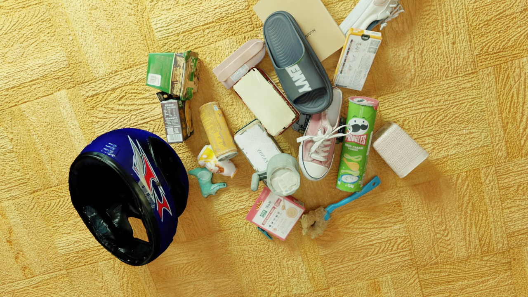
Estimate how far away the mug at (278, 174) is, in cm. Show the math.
Opposite edges: (252, 176), (300, 176)
Actual size across the line of sight: about 11.7 cm
Size in the image = 300 - 252 = 48 px
Focal length: about 380 px
Depth = focal length * actual size / size in the image = 380 * 11.7 / 48 = 92.6 cm
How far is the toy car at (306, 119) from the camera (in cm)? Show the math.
Opposite edges: (291, 125), (343, 139)
Actual size across the line of sight: about 13.8 cm
Size in the image = sqrt((343 - 291)^2 + (139 - 125)^2) = 54 px
Depth = focal length * actual size / size in the image = 380 * 13.8 / 54 = 97.1 cm
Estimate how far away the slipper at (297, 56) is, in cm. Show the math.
Opposite edges: (271, 13), (321, 112)
Actual size across the line of sight: about 25.5 cm
Size in the image = sqrt((321 - 271)^2 + (112 - 13)^2) = 111 px
Depth = focal length * actual size / size in the image = 380 * 25.5 / 111 = 87.3 cm
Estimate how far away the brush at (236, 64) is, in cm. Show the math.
Opposite edges: (218, 80), (264, 42)
Actual size across the line of sight: about 14.7 cm
Size in the image = sqrt((264 - 218)^2 + (80 - 42)^2) = 60 px
Depth = focal length * actual size / size in the image = 380 * 14.7 / 60 = 93.1 cm
